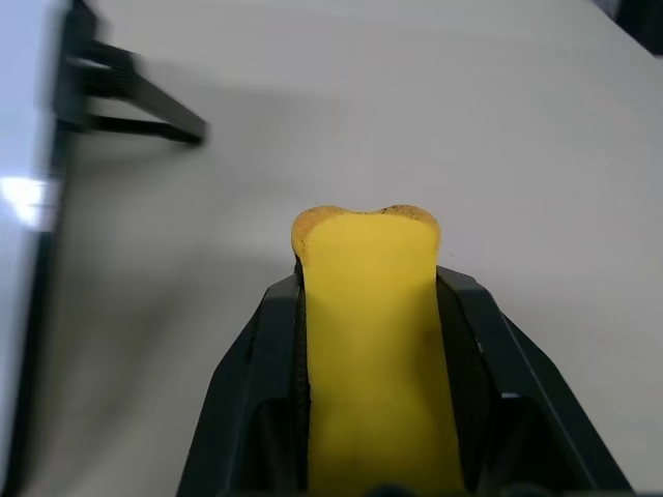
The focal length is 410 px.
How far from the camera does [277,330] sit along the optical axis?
71 millimetres

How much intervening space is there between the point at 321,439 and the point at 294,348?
0.019 metres

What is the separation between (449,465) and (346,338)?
0.029 m

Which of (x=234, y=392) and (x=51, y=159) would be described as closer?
(x=234, y=392)

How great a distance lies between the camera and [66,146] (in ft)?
0.314

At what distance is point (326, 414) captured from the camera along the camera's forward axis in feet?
0.247

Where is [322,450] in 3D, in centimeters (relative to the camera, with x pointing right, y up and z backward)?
(-0.1, -3.6, -7.3)

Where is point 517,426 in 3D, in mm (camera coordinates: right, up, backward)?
(29, -27, -62)

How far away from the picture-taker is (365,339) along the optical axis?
0.081 meters

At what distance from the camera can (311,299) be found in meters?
0.085

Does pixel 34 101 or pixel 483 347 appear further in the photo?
pixel 34 101

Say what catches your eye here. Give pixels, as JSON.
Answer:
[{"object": "whiteboard", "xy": [21, 208]}]

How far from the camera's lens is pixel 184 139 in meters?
0.165

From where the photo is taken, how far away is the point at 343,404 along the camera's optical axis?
7.6 cm

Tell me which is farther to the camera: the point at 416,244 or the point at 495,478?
the point at 416,244

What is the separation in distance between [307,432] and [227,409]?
0.66 inches

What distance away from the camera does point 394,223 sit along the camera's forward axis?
0.308 feet

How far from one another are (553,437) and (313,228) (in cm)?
5.9
